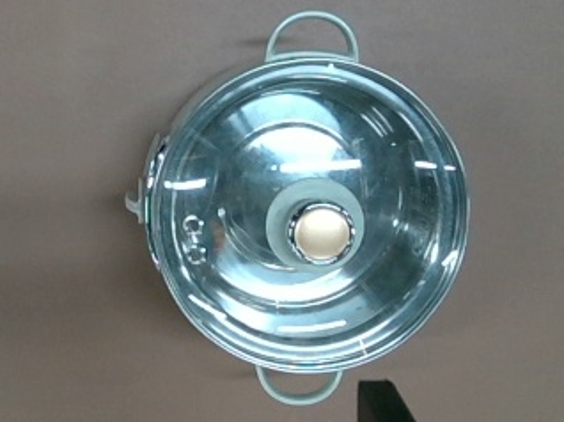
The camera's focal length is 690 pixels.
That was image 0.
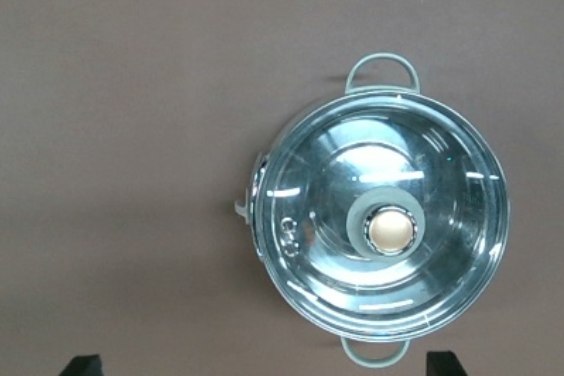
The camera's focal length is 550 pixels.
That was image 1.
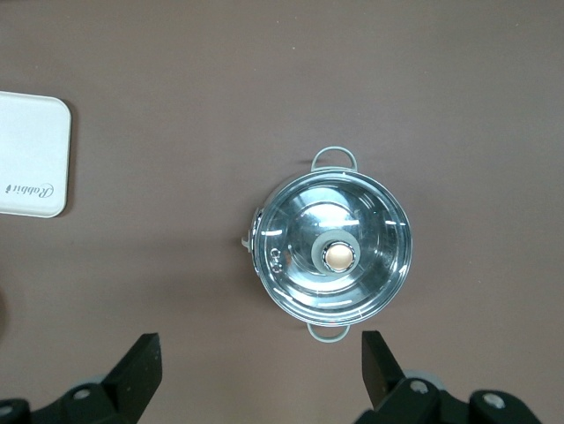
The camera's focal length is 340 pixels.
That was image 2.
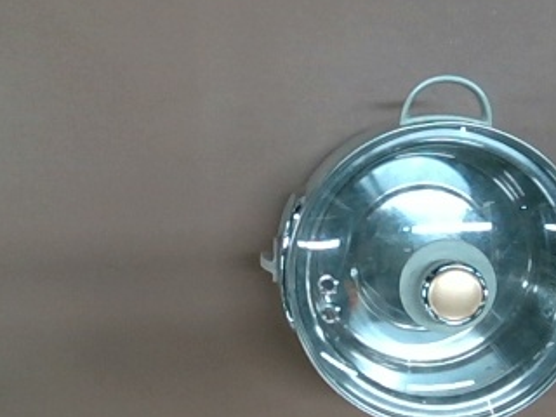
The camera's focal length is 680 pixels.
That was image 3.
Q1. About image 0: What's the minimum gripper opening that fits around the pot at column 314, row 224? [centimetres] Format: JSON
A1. {"answer_cm": 24.0}

